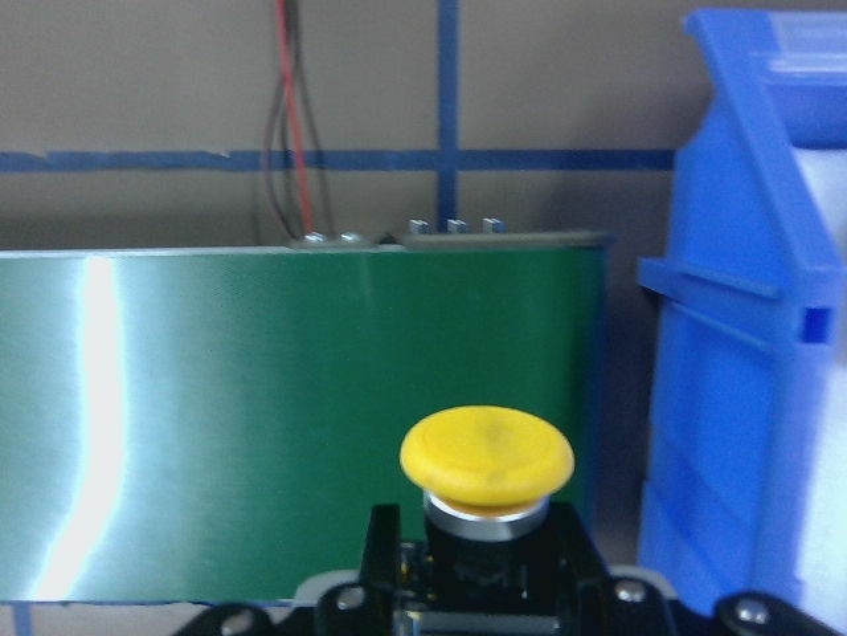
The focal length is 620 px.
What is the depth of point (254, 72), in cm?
29.2
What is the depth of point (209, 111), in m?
0.29
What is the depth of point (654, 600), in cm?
10.9
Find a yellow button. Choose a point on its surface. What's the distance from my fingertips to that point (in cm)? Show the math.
Where the fingertips would meet: at (471, 540), depth ~ 16.0 cm
Yellow button: at (478, 456), depth ~ 14.2 cm
Forward = object depth - fingertip depth = 14.2 - 16.0 = -1.8 cm
Right of the fingertips ~ 0.0 cm
Down from the fingertips ~ -2.6 cm
Total distance = sqrt(forward**2 + right**2 + down**2) = sqrt((-1.8)**2 + 0.0**2 + (-2.6)**2) = 3.2 cm
